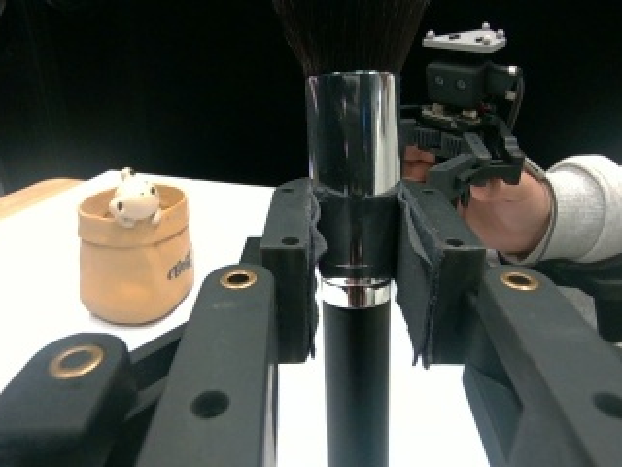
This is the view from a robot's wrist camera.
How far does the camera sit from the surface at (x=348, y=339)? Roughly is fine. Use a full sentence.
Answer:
Measured from the camera, the surface at (x=348, y=339) is 4 in away.
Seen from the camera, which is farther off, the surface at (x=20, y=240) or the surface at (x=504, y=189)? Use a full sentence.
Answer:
Given the surface at (x=20, y=240) and the surface at (x=504, y=189), the farther one from the lens is the surface at (x=20, y=240).
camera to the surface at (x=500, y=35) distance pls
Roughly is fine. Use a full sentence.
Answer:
Along the camera's viewing axis, the surface at (x=500, y=35) is 12 in out.
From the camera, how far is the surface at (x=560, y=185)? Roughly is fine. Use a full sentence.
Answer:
The camera sees the surface at (x=560, y=185) at a depth of 14 in.
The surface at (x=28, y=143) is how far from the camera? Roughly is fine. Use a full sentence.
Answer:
Measured from the camera, the surface at (x=28, y=143) is 46 in away.
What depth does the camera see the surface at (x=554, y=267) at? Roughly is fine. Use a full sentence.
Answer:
The depth of the surface at (x=554, y=267) is 15 in.
